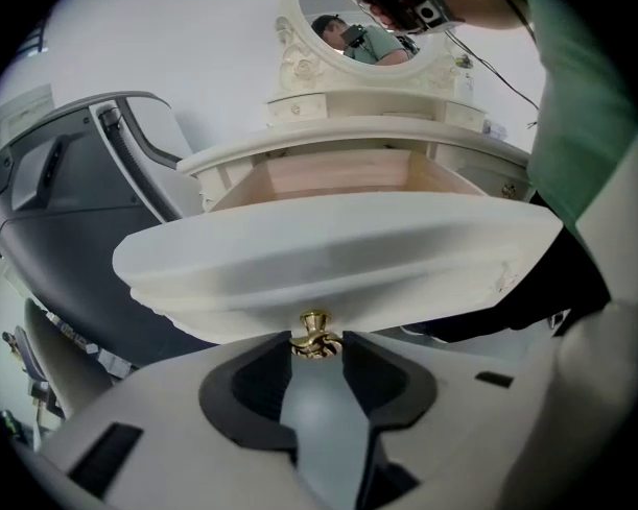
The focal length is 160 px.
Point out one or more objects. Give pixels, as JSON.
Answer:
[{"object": "brass knob", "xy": [313, 334]}, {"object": "oval mirror", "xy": [369, 35]}]

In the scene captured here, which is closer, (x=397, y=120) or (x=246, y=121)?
(x=397, y=120)

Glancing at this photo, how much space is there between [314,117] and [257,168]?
0.30m

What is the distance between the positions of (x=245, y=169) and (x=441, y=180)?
13.46 inches

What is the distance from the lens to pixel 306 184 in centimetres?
30.7

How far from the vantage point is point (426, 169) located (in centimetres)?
22.0

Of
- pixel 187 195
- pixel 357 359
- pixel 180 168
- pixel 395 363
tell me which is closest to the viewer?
pixel 395 363

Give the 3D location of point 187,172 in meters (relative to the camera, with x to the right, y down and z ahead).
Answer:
(-0.262, -0.166, 0.237)

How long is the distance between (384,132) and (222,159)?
10.55 inches

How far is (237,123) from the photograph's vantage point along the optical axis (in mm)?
471

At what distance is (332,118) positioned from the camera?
17.9 centimetres

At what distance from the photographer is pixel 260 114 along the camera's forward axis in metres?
0.45

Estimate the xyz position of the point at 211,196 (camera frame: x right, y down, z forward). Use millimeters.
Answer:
(-237, -130, 295)

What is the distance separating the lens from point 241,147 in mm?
205

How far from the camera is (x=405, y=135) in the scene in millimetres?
190

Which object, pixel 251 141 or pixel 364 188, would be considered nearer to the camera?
pixel 251 141

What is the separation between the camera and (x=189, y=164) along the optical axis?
0.22 metres

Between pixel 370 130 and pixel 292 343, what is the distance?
0.27 m
